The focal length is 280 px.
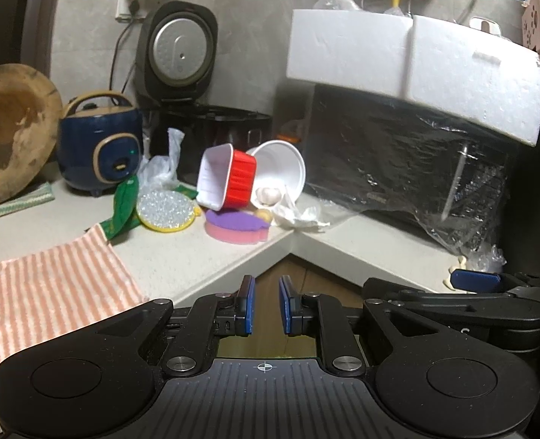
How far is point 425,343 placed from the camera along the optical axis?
0.205 feet

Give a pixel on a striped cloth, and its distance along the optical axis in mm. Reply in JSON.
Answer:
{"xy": [59, 292], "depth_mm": 279}

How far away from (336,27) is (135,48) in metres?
0.568

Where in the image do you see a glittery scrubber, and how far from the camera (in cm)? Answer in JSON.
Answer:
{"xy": [165, 211], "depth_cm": 47.6}

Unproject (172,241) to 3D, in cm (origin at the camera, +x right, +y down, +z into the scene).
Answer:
(-15.8, 3.7, 43.8)

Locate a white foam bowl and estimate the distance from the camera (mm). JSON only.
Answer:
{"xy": [285, 169], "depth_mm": 595}

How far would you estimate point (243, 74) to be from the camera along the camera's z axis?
32.39 inches

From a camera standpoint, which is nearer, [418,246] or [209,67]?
[418,246]

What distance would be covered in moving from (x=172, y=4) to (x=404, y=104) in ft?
2.134

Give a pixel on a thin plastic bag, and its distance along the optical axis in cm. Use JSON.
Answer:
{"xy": [161, 164], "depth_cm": 58.6}

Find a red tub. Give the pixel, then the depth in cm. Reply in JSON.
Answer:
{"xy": [231, 179], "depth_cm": 45.1}

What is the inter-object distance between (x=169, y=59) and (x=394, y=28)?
593mm

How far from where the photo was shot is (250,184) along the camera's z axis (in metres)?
0.482

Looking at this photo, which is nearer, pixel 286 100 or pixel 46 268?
pixel 46 268

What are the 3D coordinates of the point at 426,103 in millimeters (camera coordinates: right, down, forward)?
(273, -200, 403)

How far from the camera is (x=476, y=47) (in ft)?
1.008

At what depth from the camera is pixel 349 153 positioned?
0.578 metres

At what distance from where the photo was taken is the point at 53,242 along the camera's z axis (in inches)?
14.50

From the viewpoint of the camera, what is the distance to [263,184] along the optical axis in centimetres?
59.0

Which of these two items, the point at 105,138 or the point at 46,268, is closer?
the point at 46,268

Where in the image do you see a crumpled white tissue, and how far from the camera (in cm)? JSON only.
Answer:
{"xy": [297, 217], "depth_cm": 52.1}

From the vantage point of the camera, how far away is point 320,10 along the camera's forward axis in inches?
18.18

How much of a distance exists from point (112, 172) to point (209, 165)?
0.212m
